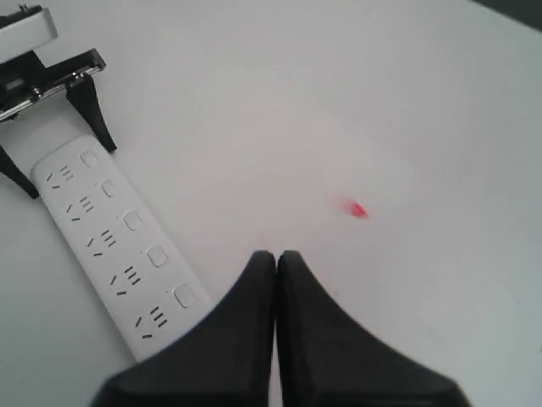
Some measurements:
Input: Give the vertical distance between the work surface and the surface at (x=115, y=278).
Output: 2.6 centimetres
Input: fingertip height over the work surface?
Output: 23.3 centimetres
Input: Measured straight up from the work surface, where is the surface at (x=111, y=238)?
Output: 2.6 centimetres
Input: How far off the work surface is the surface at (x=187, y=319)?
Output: 2.5 centimetres
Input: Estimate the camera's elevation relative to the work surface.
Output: 35.6 centimetres
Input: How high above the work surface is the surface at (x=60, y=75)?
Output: 6.9 centimetres
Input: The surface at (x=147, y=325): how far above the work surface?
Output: 2.6 centimetres
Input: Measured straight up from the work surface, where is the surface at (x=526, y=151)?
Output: 0.0 centimetres
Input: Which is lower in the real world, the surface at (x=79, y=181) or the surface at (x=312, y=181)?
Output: The surface at (x=312, y=181)
